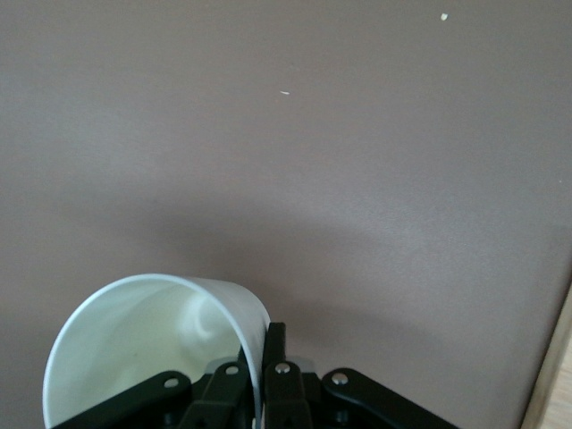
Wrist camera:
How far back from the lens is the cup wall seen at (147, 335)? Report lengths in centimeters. 17.1 cm
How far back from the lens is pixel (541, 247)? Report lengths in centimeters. 23.2 cm
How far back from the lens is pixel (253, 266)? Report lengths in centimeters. 25.7 cm
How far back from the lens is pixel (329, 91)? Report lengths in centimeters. 25.7 cm
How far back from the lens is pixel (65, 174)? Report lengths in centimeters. 28.1 cm
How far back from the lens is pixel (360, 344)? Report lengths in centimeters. 24.4 cm
